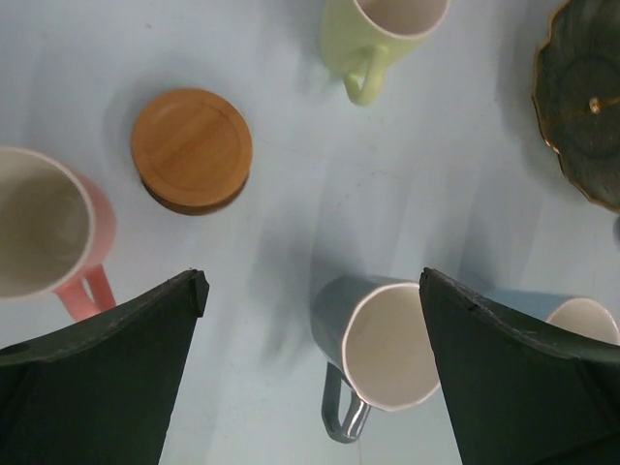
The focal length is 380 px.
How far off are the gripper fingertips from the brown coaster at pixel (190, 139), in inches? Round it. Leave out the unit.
7
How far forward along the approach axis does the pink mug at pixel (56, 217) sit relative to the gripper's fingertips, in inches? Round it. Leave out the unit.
4
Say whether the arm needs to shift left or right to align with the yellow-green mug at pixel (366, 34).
right
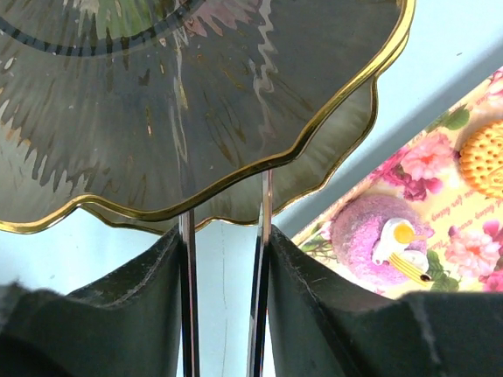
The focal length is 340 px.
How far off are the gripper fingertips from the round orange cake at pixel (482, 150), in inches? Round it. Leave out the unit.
6
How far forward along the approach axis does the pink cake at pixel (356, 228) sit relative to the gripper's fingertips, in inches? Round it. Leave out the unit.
1
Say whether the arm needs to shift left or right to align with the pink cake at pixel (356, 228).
right
